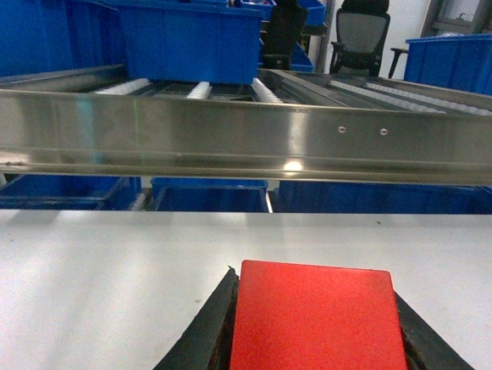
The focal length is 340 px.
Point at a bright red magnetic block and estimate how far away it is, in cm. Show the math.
Position in the image: (317, 336)
Endpoints: (234, 330), (400, 330)
Size in pixels = 400 - 234 = 166 px
Actual size: about 3.4 cm
Depth = focal length * actual size / size in pixels = 340 * 3.4 / 166 = 7.0 cm
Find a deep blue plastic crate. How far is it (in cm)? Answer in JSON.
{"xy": [489, 64], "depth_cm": 93.4}
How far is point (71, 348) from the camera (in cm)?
31.6
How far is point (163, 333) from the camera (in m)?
0.337
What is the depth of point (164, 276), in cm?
40.4
